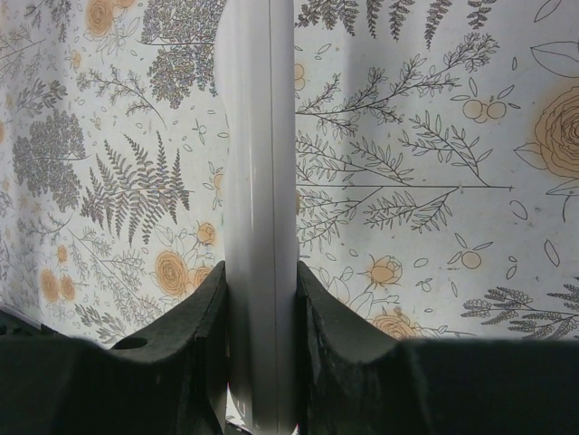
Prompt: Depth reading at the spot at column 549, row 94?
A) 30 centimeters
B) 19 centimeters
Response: B)

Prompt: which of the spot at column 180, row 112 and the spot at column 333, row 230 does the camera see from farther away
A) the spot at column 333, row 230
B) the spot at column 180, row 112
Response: B)

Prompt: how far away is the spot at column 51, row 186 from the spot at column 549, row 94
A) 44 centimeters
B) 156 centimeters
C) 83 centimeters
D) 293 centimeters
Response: A)

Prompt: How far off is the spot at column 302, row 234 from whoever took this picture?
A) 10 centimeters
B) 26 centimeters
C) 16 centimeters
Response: B)

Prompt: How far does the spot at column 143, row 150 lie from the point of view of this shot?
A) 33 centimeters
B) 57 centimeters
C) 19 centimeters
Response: A)

